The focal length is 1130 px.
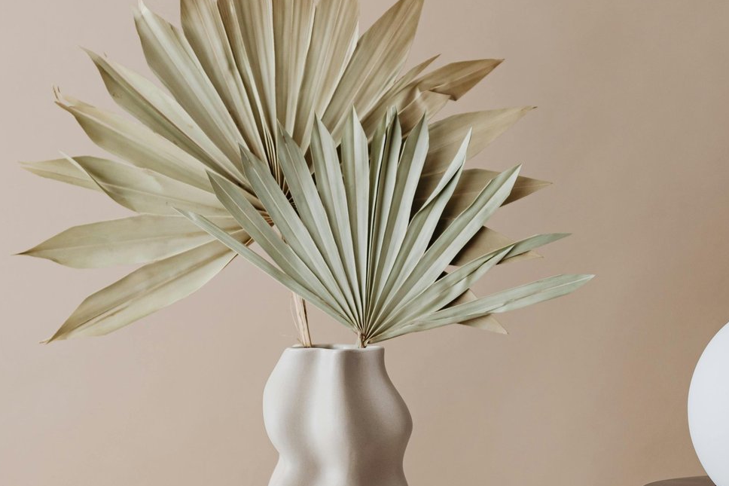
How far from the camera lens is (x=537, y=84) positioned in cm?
136

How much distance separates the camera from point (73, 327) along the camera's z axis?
100 centimetres

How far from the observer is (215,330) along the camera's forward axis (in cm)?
137

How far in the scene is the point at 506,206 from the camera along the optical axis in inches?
53.4

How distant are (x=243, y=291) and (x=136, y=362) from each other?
0.16 meters

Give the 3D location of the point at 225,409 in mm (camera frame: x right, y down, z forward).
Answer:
(-168, 202, 1367)

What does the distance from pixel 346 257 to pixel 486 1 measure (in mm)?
507

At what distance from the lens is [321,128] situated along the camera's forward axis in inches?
38.3

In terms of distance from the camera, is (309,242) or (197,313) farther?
(197,313)

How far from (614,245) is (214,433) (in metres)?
0.53

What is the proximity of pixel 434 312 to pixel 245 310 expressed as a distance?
0.42 metres

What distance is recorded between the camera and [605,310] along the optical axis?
136 cm

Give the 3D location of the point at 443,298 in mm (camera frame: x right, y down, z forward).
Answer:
(69, 48, 989)

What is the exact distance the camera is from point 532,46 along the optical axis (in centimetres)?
136

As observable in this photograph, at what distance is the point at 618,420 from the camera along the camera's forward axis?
1.35m

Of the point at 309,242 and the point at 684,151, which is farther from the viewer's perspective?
the point at 684,151

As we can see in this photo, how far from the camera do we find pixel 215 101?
1040mm

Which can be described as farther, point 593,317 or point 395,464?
point 593,317

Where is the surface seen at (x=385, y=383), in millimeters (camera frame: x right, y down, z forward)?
(18, 126, 1008)

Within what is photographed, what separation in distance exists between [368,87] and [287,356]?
0.90 feet

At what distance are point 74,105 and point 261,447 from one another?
1.67 feet
